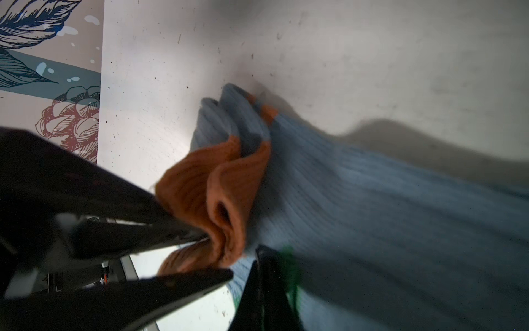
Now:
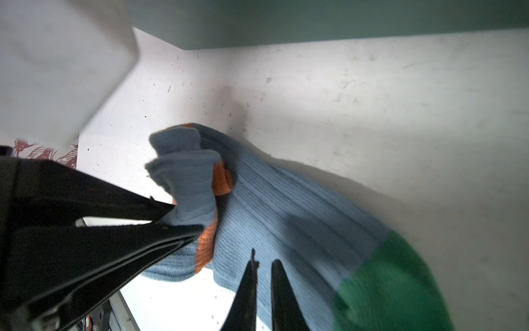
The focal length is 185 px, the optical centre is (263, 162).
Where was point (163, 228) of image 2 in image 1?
moved
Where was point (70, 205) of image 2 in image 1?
moved
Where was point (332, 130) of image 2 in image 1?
[430, 50]
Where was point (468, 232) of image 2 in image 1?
out of view
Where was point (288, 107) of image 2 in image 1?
[345, 25]
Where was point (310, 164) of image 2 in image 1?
[378, 114]
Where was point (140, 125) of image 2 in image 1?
[150, 89]
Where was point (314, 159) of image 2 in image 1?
[387, 105]
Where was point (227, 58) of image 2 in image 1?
out of view
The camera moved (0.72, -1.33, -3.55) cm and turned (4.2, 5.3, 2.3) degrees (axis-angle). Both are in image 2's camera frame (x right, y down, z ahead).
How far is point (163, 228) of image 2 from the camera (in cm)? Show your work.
Match in image 1: it moved, so can't triangulate
Estimated depth: about 9.8 cm
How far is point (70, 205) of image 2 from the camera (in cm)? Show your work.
Match in image 1: it moved, so can't triangulate
Estimated depth: about 7.6 cm
